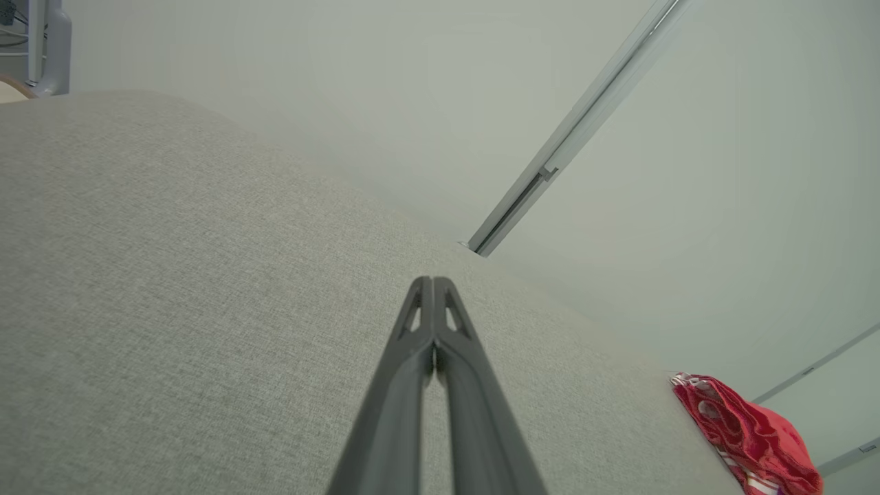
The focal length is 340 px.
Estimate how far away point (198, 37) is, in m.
0.642
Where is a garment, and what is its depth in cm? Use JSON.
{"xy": [746, 433], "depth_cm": 41.8}
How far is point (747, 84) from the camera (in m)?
0.635
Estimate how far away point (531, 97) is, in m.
0.684
